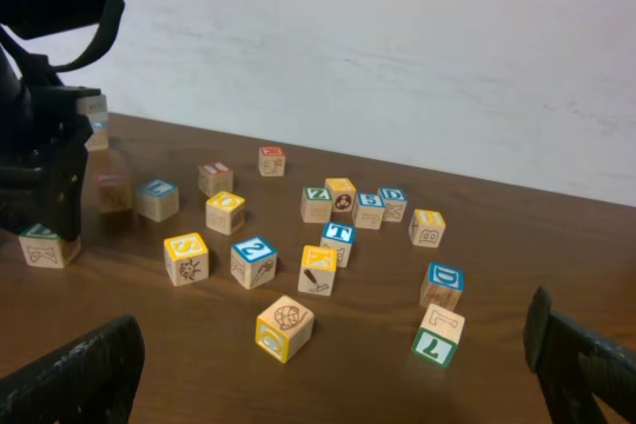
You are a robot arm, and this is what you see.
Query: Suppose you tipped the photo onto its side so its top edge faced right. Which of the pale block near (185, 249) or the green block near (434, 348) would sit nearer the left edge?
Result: The green block
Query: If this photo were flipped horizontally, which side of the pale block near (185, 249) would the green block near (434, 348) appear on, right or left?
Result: Left
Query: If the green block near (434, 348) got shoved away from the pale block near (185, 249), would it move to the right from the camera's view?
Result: Yes
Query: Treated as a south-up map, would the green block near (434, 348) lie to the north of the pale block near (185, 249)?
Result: Yes
